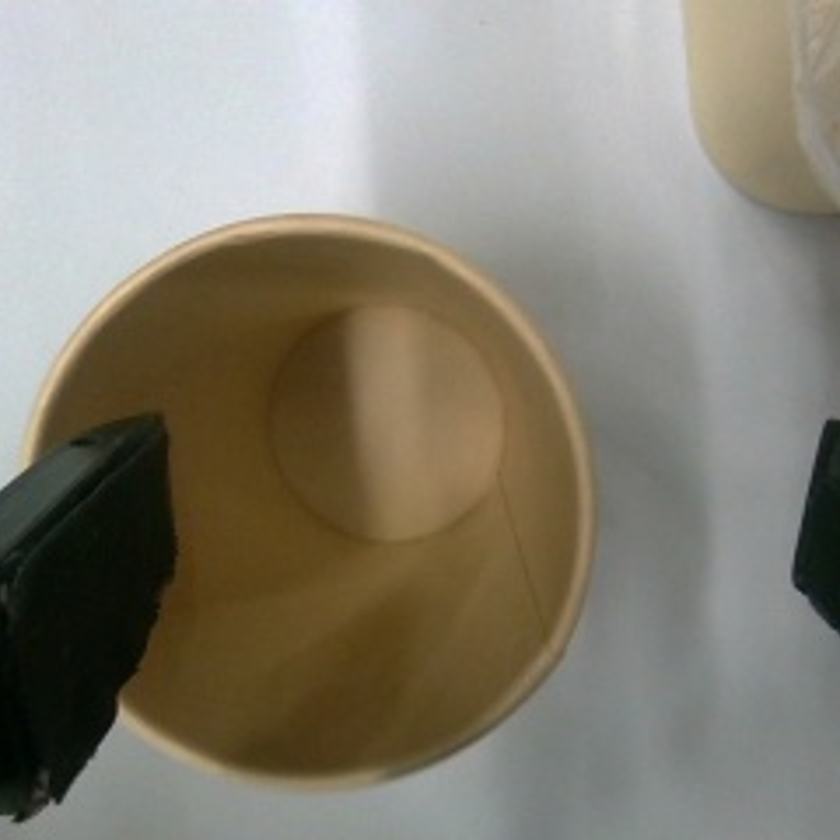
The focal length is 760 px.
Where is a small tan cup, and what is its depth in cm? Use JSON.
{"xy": [344, 372], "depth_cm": 17.2}
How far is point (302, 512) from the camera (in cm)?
17.3
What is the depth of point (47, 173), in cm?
17.6
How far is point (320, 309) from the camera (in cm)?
15.8
